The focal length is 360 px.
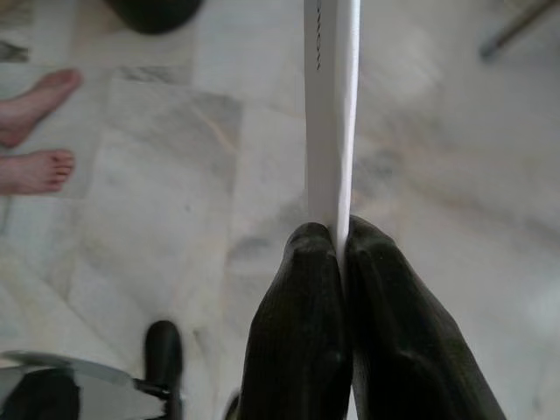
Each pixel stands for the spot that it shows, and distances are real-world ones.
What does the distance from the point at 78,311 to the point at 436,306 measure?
794mm

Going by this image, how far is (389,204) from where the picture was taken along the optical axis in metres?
0.65

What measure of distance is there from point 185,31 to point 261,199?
46.9 centimetres

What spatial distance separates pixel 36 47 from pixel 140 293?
67.6 centimetres

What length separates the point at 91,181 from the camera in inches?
30.55

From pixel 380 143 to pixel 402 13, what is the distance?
349 millimetres

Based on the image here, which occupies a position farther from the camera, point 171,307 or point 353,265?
point 171,307

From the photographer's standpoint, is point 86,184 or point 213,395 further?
point 86,184

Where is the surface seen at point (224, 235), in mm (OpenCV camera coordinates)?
(-106, 60, 683)

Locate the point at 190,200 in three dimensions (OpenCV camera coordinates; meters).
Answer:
(-0.178, -0.008, 0.709)

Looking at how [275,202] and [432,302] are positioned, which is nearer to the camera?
[432,302]

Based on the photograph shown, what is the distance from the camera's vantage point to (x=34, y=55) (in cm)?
87.0

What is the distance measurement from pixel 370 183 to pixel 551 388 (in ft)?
1.46

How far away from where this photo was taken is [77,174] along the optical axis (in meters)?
0.79

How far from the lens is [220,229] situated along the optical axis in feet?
2.25

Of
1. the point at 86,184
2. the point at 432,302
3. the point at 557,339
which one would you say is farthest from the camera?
the point at 86,184

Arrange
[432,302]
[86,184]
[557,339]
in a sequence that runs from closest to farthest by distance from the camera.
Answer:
[432,302], [557,339], [86,184]

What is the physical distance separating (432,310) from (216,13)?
0.92m

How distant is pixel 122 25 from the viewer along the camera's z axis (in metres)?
0.85

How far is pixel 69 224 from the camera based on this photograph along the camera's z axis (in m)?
0.75

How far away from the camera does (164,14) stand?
31.39 inches

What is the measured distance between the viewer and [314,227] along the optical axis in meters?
0.08

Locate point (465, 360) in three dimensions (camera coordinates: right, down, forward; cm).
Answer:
(3.0, 2.6, 5.7)
